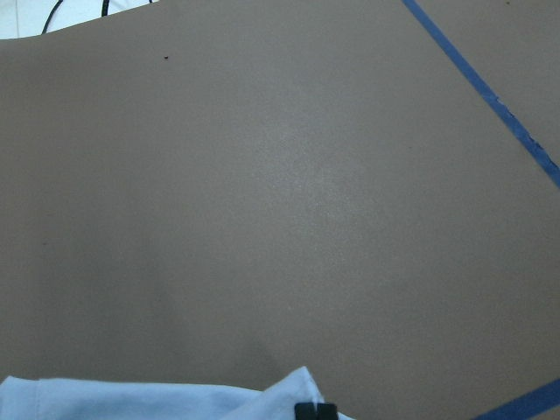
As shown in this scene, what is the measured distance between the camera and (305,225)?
0.842 feet

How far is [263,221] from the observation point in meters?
0.259

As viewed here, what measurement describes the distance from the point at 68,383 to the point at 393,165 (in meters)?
0.234

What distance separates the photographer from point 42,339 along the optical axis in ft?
0.759

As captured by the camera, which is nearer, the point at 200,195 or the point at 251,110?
the point at 200,195

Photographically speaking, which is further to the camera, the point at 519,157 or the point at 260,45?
the point at 260,45

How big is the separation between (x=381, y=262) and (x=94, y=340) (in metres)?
0.172

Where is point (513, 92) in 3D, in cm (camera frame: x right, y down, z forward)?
(17.2, -8.6, 29.9)

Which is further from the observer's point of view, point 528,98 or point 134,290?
point 528,98

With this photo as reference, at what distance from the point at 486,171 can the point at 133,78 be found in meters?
0.275

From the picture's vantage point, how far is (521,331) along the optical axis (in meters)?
0.218

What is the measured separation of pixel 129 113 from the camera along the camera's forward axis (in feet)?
1.018

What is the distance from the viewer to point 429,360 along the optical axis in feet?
0.702

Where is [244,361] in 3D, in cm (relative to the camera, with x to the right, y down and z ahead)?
(-2.0, 8.3, 21.9)

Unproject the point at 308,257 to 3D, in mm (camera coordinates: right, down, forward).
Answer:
(17, 30, 246)

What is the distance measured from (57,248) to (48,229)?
1.7 centimetres

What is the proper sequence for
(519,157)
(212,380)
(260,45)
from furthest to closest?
(260,45) → (519,157) → (212,380)

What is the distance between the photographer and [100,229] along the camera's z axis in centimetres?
26.4

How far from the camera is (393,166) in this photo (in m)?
0.274

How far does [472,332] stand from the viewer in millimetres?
219

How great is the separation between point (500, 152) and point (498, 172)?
17 mm

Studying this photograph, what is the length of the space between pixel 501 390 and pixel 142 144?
10.64 inches

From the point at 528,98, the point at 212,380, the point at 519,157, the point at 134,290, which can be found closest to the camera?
the point at 212,380
